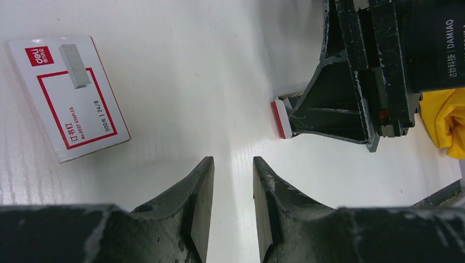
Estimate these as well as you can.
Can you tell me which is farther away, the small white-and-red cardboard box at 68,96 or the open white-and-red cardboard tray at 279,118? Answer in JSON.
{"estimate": "open white-and-red cardboard tray"}
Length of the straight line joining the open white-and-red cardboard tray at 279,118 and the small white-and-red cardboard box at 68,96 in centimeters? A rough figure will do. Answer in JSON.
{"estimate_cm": 17}
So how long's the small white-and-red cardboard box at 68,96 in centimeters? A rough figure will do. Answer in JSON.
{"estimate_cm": 7}
